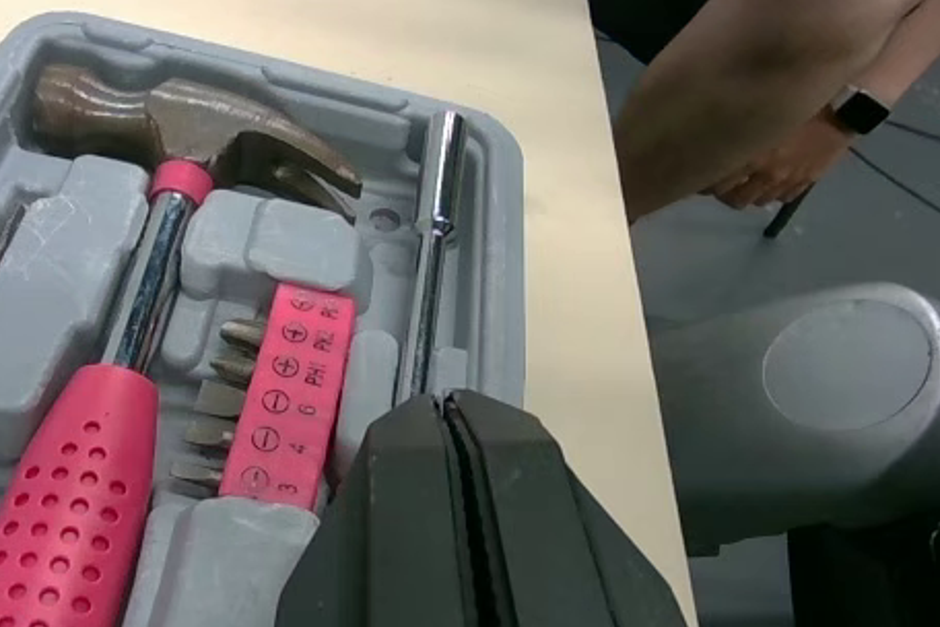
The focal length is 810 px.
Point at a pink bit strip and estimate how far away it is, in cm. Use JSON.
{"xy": [277, 392], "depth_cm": 14.0}
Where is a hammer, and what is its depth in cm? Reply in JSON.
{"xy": [190, 118], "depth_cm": 17.4}
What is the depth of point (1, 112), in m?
0.17
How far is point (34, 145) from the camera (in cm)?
17.3
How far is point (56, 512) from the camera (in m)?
0.12
